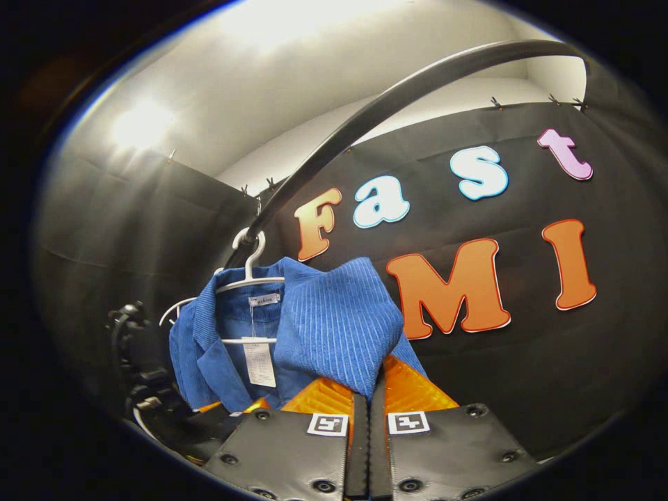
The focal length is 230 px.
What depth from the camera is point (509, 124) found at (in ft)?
1.922

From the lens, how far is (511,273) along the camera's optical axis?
47.0 cm

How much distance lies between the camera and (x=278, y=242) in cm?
116.0

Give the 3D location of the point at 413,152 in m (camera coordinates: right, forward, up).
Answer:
(0.331, 0.841, 0.489)

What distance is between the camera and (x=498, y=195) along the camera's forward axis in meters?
0.557

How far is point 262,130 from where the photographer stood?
2225mm

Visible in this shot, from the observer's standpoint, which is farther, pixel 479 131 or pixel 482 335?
pixel 479 131

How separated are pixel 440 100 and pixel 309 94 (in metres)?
1.385

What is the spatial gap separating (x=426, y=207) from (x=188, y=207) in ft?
3.663

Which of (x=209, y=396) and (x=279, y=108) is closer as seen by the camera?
(x=209, y=396)

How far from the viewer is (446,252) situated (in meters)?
0.616

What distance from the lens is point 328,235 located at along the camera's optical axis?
95.7 centimetres

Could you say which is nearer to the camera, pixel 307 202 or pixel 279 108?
pixel 307 202

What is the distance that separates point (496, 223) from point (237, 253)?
2.252ft

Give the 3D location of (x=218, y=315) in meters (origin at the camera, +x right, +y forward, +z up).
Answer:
(-0.196, 0.321, -0.118)

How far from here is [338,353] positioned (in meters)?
0.113

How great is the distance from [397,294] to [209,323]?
1.833 ft

